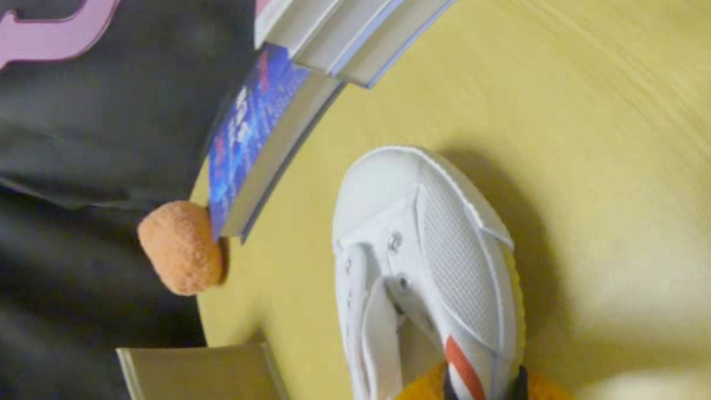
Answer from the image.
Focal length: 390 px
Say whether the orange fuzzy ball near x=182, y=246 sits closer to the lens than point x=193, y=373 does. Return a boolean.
False
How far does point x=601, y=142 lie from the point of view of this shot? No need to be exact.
14 centimetres
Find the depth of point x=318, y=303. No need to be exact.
32 centimetres
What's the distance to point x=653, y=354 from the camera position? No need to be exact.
11 centimetres
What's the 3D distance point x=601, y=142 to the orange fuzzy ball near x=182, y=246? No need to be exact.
49 centimetres
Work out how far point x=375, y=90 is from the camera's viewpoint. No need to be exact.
28 centimetres
